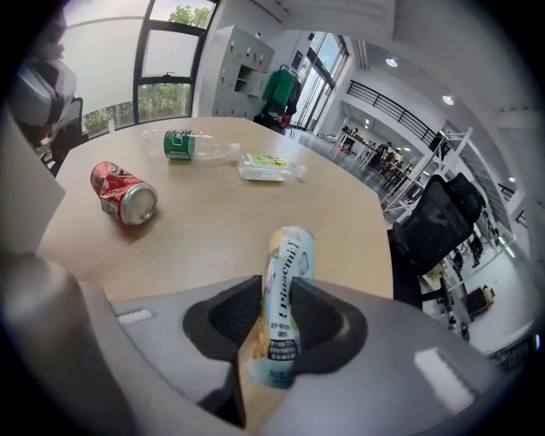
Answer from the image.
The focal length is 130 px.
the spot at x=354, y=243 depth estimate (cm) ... 22
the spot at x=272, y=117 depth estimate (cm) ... 257
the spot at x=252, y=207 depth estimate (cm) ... 20
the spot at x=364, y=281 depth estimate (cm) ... 17
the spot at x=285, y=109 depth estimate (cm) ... 258
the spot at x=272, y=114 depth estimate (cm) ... 249
